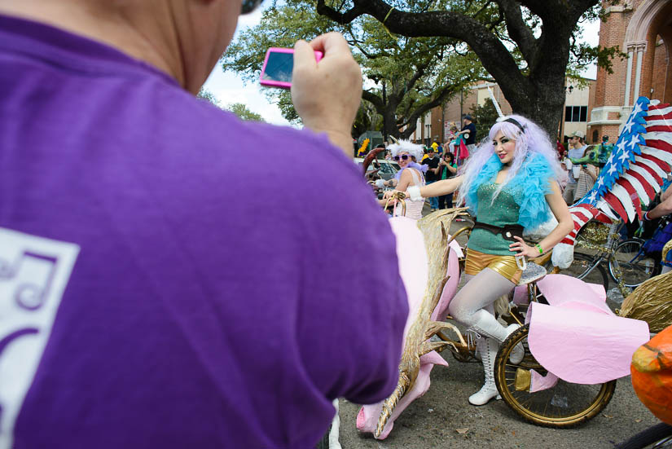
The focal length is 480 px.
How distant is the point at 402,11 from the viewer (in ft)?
27.6

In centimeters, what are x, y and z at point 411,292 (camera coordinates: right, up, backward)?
(41, -37, -262)

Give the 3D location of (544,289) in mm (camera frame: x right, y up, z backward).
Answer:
(1418, -443, -3256)

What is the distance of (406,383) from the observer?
2699 mm

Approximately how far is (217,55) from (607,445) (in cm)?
320

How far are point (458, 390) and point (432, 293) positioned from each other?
1243 millimetres

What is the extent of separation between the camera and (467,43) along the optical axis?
27.2ft

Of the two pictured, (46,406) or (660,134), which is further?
(660,134)

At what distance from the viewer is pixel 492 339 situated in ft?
10.7

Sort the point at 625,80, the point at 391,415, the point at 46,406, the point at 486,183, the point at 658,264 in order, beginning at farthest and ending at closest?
the point at 625,80 > the point at 658,264 > the point at 486,183 > the point at 391,415 > the point at 46,406

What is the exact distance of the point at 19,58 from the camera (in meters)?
0.44

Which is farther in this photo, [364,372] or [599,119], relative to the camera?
[599,119]

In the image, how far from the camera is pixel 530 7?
7.84m

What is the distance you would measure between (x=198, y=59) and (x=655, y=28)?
2886 centimetres

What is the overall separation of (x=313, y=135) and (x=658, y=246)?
6169 millimetres

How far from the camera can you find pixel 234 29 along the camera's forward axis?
68 centimetres

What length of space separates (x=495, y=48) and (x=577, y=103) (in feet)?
137

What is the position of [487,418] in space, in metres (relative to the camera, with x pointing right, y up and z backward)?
(1.00, -1.28, -3.16)

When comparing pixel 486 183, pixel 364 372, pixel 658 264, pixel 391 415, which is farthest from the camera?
pixel 658 264

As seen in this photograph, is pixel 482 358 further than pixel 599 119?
No

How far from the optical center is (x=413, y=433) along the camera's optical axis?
3010 mm

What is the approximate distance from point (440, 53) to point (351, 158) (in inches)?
520

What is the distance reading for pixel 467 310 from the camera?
122 inches
